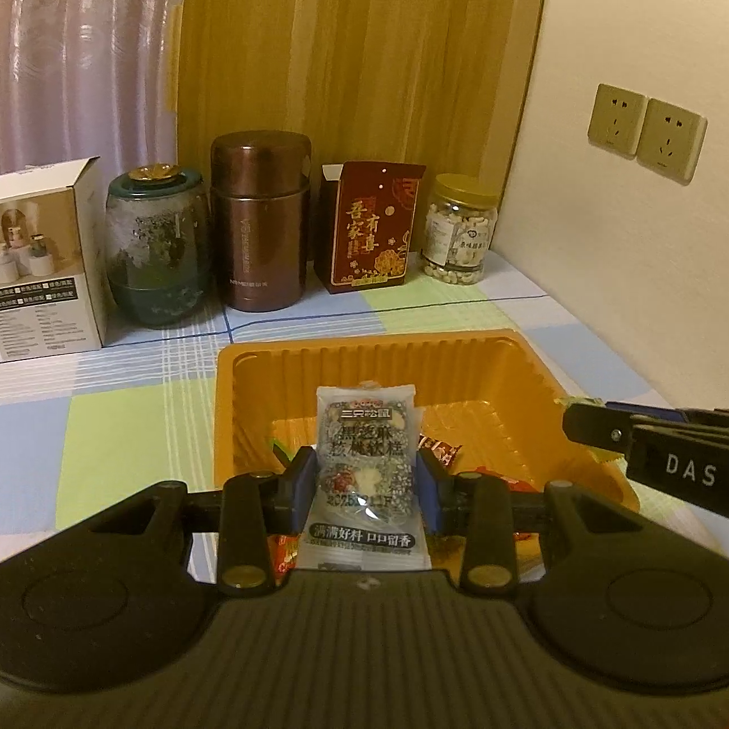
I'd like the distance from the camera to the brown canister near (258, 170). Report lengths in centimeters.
Estimated at 38.2 cm.

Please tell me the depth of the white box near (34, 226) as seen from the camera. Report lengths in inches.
Around 10.8 in.

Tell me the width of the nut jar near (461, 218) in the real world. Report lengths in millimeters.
Around 92 mm, I'd say.

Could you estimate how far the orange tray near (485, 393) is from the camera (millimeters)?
I'd say 389 mm.

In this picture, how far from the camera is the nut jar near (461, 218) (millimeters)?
The nut jar near (461, 218) sits about 523 mm away.

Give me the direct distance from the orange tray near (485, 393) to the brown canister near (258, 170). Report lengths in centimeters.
31.3 cm

